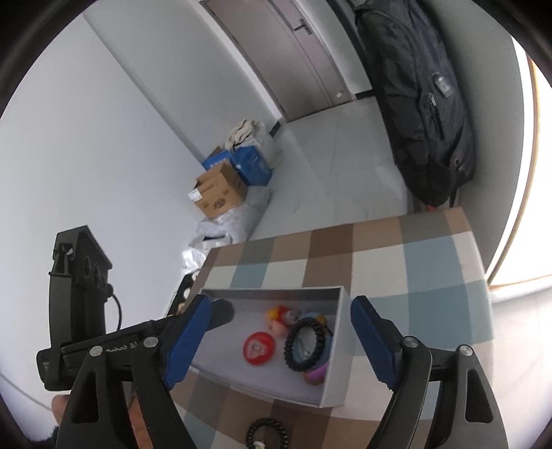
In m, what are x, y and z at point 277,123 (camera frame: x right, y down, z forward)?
(-0.047, -1.400, 2.283)

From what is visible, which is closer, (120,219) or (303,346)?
(303,346)

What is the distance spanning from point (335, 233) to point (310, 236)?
0.039 m

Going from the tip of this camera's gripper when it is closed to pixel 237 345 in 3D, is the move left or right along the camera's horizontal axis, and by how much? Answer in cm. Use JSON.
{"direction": "left", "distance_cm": 5.7}

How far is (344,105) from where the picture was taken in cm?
184.5

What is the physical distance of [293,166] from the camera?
4.706 feet

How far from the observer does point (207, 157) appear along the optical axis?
136.3 centimetres

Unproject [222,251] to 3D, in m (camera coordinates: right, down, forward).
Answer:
(-0.113, 0.021, 0.397)

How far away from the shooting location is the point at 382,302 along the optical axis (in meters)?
0.193

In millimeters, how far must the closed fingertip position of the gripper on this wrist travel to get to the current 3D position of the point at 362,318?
52

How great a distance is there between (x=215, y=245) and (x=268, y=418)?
1.039 meters

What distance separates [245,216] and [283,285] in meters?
0.884

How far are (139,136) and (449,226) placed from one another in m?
1.338

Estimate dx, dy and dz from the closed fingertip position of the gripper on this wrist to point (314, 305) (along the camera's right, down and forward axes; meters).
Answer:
(0.031, 0.027, 0.070)

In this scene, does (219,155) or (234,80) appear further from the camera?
(234,80)

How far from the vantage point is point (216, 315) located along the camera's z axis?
14.4 cm

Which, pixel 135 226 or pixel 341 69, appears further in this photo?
pixel 341 69

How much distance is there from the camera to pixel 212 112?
4.638 ft

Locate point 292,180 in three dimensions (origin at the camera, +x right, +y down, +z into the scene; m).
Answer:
(0.067, -0.379, 1.317)

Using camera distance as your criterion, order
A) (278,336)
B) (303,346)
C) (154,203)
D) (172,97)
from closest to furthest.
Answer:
(303,346)
(278,336)
(154,203)
(172,97)

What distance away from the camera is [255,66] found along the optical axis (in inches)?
69.37

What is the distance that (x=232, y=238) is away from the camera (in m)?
1.108

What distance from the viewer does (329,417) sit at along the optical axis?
0.140 m

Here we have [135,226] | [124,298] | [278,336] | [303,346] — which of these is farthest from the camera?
[135,226]

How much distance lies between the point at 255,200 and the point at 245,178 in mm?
209

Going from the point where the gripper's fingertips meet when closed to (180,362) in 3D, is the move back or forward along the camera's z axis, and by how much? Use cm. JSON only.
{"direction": "back", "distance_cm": 6.0}

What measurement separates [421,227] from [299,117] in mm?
2454
